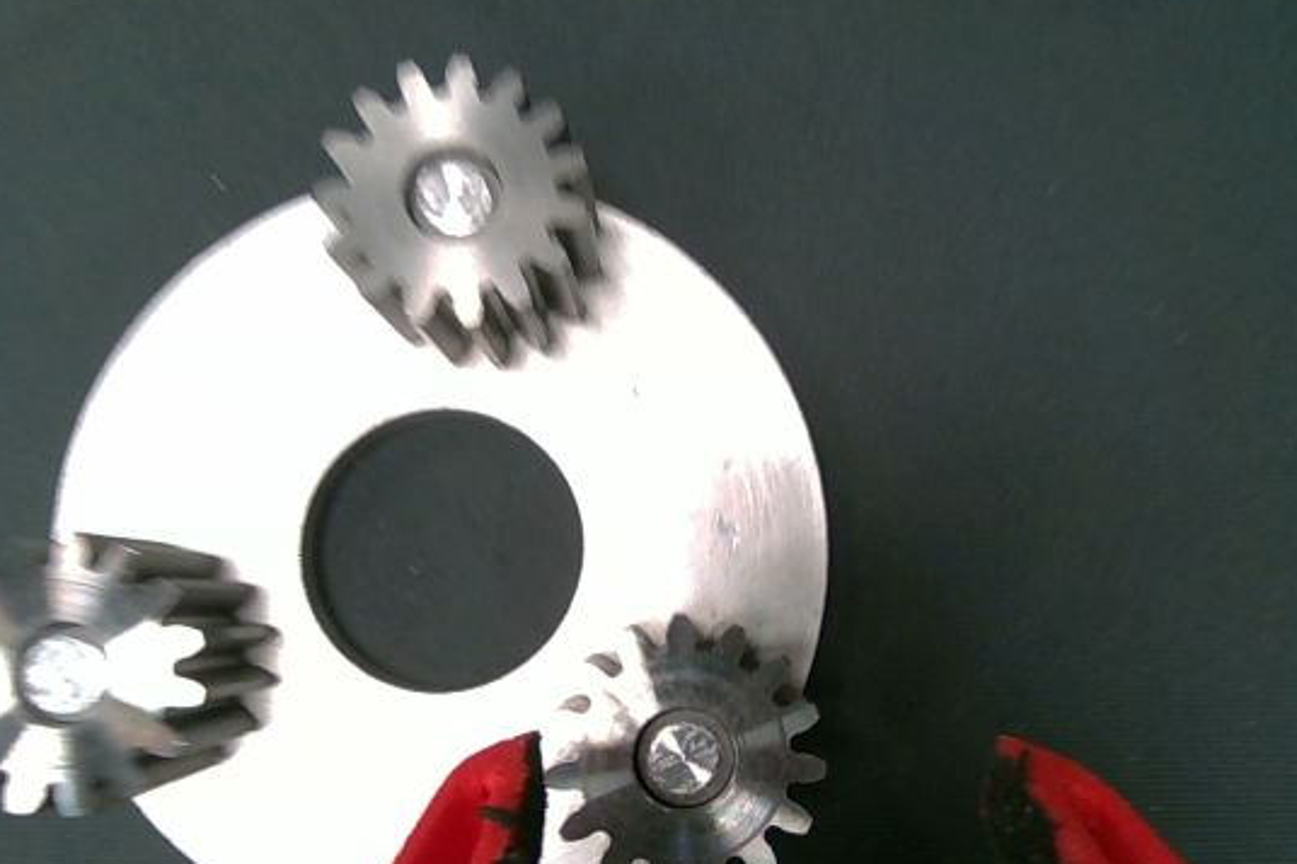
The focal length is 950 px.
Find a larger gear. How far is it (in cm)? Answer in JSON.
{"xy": [458, 206], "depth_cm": 14.1}
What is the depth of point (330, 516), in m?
0.168
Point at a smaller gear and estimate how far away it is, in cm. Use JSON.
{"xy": [683, 768], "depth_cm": 13.6}
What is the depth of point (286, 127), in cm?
17.5
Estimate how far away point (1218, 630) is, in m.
0.174
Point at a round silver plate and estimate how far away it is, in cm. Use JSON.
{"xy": [260, 369], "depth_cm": 16.3}
